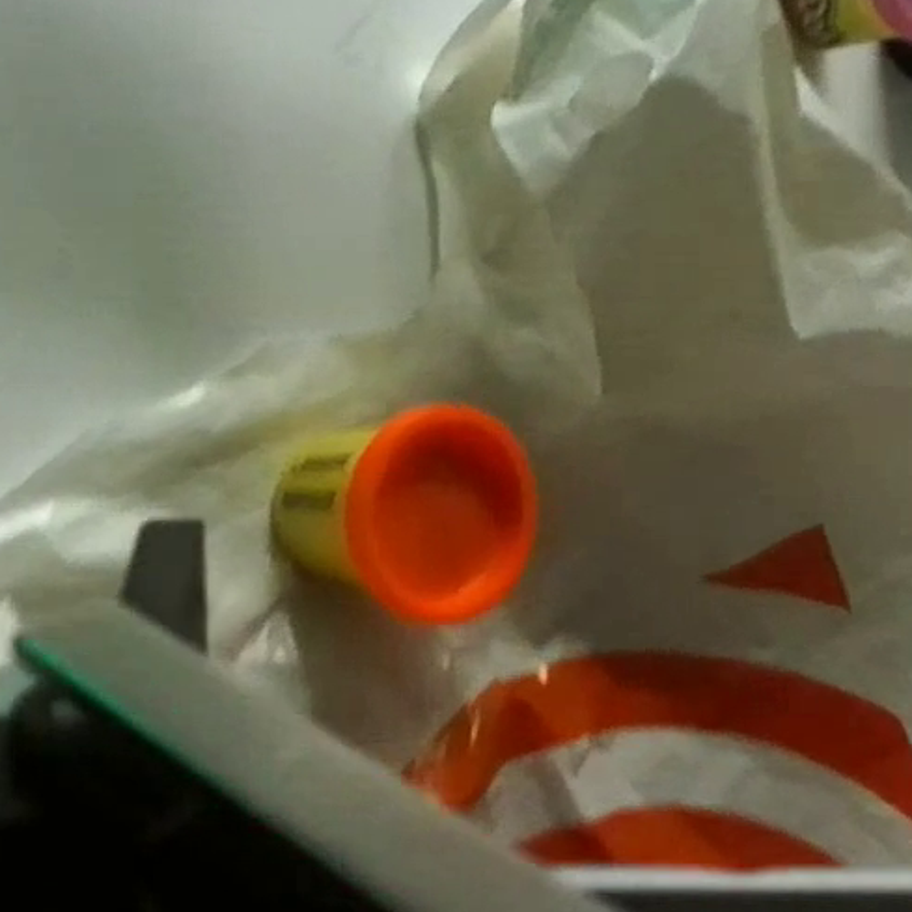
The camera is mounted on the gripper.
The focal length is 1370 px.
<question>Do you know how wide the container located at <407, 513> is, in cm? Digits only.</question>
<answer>6.2</answer>
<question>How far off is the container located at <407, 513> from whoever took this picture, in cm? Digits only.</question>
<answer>32.0</answer>
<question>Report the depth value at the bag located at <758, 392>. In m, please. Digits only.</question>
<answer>0.371</answer>
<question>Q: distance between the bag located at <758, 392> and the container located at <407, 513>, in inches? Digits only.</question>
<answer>4.5</answer>
